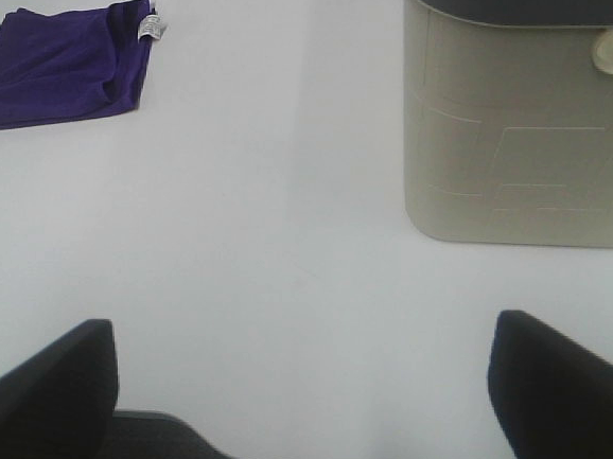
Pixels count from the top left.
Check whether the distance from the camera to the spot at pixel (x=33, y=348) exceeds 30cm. Yes
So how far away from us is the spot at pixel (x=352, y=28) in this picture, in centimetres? About 52.1cm.
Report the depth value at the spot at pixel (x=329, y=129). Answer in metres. The camera is 0.456m from the spot at pixel (x=329, y=129).
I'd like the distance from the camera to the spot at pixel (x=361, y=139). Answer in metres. About 0.448m from the camera.
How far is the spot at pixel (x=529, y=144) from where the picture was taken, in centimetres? 27.6cm.
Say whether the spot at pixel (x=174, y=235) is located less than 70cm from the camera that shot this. Yes
